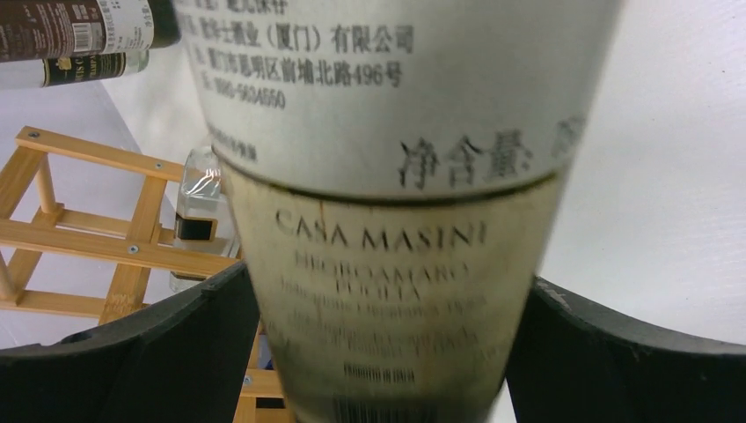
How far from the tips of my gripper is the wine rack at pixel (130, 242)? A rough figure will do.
Measured at the fingertips, my distance to the wine rack at pixel (130, 242) is 0.28 m.

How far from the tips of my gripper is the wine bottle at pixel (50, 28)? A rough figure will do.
Measured at the fingertips, my distance to the wine bottle at pixel (50, 28) is 0.36 m.

